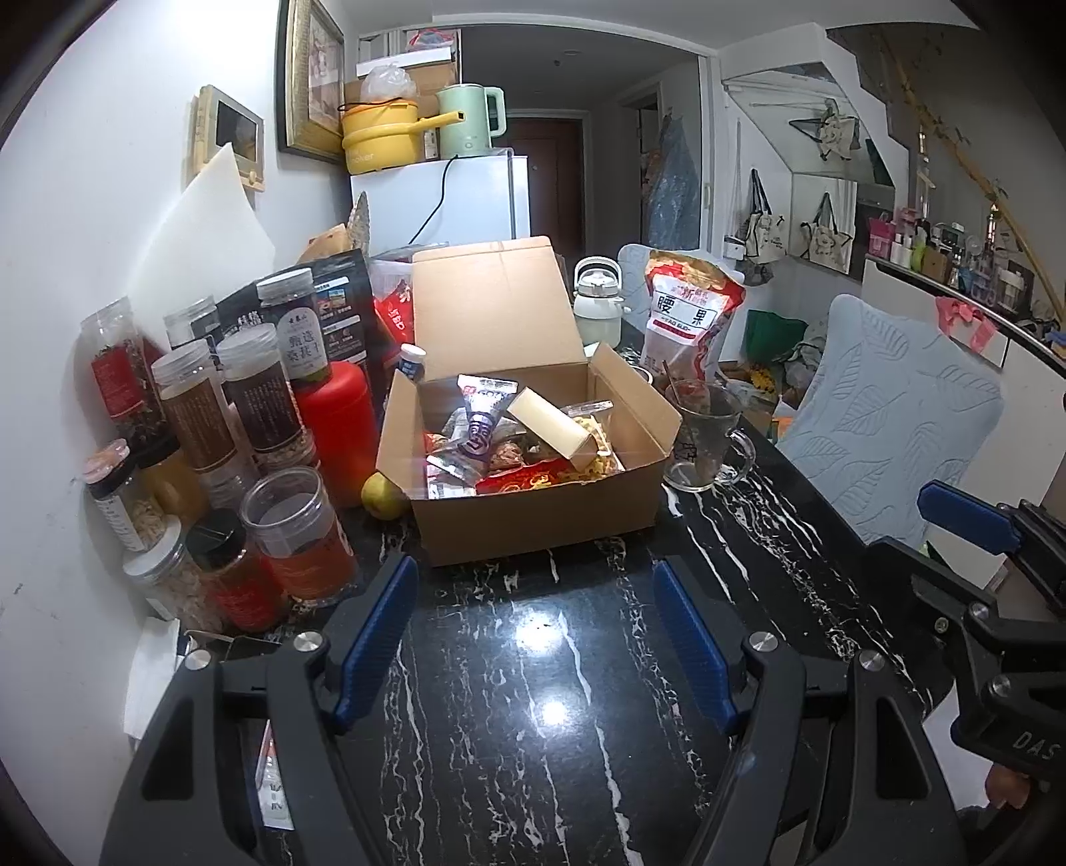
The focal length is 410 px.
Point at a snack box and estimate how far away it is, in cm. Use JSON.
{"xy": [494, 314], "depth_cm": 55.9}
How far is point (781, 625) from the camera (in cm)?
29.3
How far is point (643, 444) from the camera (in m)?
0.413
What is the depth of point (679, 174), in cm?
180.5
